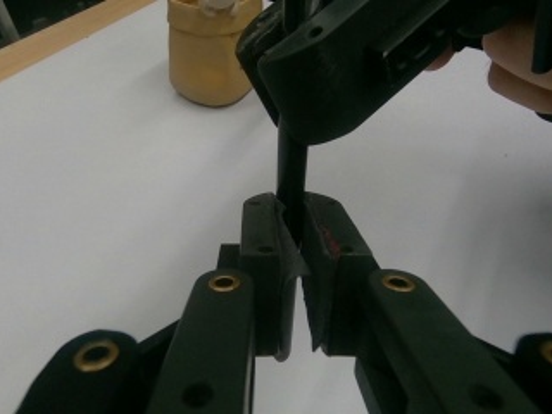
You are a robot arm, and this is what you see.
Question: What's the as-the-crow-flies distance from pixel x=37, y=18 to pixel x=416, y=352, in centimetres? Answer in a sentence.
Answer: Going straight from pixel x=37, y=18 to pixel x=416, y=352 covers 222.2 cm.

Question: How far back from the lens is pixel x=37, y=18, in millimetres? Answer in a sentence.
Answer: The z-distance from the camera to pixel x=37, y=18 is 1708 mm.

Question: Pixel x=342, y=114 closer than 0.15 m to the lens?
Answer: yes

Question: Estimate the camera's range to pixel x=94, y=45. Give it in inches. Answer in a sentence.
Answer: Relative to the camera, pixel x=94, y=45 sits at a depth of 14.8 in.

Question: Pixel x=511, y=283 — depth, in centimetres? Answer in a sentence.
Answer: From the lens, pixel x=511, y=283 is about 22.2 cm away.

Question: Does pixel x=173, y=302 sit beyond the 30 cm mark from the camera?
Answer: no

